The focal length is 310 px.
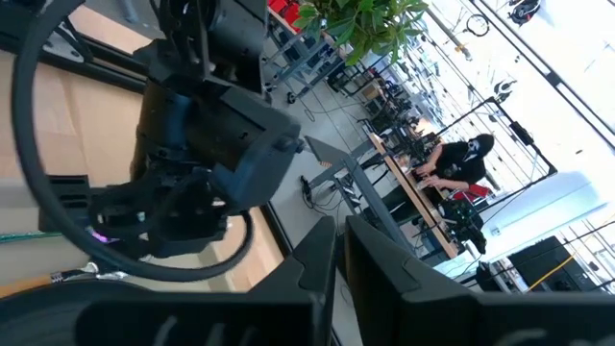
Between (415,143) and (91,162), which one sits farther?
(415,143)

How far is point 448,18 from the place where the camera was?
4.418 meters

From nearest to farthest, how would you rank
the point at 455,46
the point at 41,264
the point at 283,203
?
the point at 41,264 → the point at 283,203 → the point at 455,46

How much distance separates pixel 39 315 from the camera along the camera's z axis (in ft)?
0.783

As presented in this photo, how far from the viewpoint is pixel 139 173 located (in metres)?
0.259

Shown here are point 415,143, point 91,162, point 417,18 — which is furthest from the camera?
point 415,143

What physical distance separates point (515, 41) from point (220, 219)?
15.811 feet

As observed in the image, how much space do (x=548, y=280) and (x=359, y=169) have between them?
1651mm

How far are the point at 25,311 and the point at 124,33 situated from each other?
52.2cm

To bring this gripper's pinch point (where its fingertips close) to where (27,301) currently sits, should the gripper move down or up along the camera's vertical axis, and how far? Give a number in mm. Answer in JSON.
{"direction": "down", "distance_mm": 79}

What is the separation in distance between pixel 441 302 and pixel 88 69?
54.1 centimetres

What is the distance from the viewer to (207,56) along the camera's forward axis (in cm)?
20.7

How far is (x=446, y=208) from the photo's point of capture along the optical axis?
9.348 feet

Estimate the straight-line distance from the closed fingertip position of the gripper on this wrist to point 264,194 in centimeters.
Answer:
13.4

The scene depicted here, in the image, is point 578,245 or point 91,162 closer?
point 91,162

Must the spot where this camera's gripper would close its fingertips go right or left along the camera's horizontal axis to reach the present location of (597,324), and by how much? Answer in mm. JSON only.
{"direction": "right", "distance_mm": 22}

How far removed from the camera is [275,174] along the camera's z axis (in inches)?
9.13

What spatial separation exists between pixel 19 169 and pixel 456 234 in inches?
116.77

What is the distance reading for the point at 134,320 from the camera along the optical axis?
0.035m

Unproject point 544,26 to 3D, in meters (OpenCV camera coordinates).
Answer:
(2.841, -1.783, 3.688)

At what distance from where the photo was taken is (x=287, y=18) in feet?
9.912

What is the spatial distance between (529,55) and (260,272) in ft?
15.120

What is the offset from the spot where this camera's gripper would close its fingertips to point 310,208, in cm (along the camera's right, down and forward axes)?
(0.7, 30.5, 284.8)

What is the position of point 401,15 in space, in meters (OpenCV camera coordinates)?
(0.137, -0.235, 0.456)

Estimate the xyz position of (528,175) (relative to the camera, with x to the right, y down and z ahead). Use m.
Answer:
(2.421, 0.014, 3.383)

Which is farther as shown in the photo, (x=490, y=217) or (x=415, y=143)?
(x=490, y=217)

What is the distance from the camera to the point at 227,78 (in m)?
0.239
